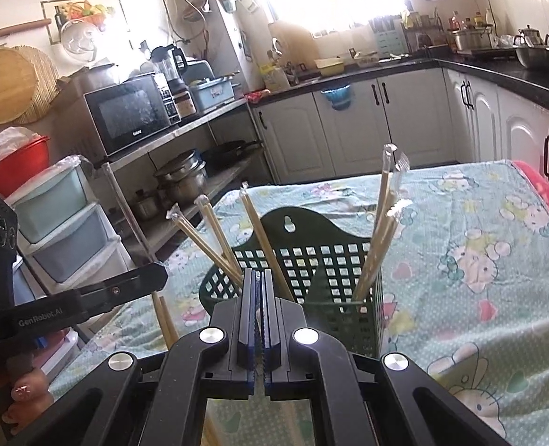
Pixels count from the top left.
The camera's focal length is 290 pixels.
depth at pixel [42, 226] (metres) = 0.704
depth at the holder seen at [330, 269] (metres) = 0.300
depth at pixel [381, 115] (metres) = 1.570
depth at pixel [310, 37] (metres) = 1.907
